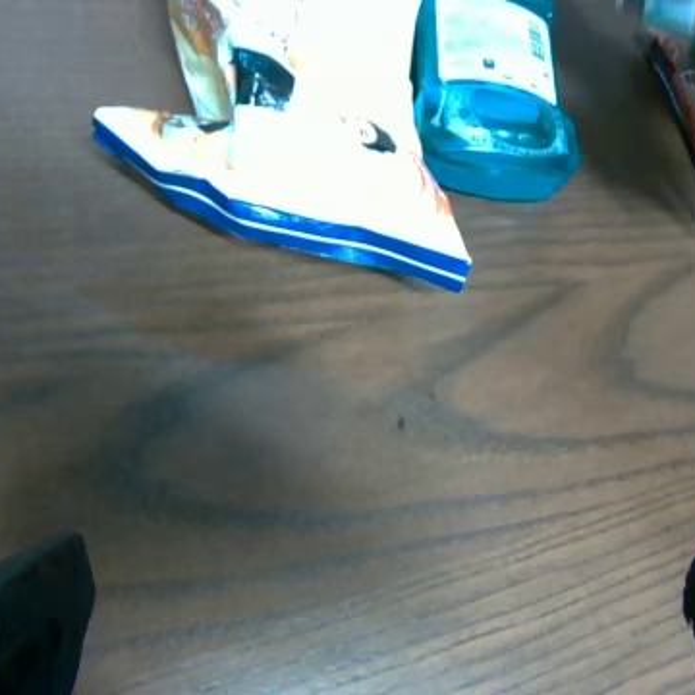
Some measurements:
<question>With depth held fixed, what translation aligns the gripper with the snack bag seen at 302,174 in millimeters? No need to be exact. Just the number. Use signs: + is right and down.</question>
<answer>[-30, -31]</answer>
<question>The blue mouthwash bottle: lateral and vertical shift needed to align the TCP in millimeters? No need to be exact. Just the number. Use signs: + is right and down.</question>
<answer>[+46, -39]</answer>
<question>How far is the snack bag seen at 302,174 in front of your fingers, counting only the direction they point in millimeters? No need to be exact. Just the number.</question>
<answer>153</answer>
